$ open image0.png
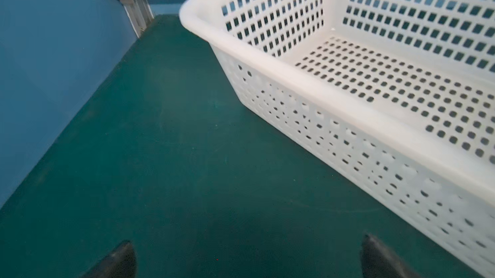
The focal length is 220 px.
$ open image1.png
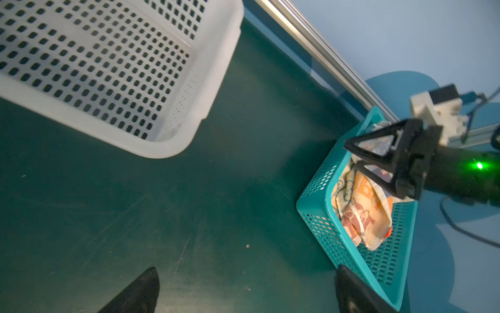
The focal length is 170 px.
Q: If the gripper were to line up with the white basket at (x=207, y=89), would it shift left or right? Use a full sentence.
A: Measured against the claw, the white basket at (x=207, y=89) lies left.
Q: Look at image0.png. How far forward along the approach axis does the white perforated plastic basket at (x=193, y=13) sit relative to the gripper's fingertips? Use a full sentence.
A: The forward distance from the fingertips along the gripper's pointing direction to the white perforated plastic basket at (x=193, y=13) is 13.9 cm.
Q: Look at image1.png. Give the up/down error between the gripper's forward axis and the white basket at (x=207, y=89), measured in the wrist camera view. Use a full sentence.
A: For the arm to point straight at the white basket at (x=207, y=89), its up/down shift in the gripper's own frame is 6.9 cm up.
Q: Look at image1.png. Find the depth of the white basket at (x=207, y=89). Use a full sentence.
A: The distance from the camera to the white basket at (x=207, y=89) comes out to 18.7 cm.
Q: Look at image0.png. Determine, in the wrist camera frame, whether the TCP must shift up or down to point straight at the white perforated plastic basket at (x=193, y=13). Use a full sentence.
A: From the wrist cam's viewpoint, getting the tool on the white perforated plastic basket at (x=193, y=13) means going up.
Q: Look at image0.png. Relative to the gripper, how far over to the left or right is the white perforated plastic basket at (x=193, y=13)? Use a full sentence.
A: Lining my fingers up with the white perforated plastic basket at (x=193, y=13) takes a sideways move of 4.3 cm to the left.
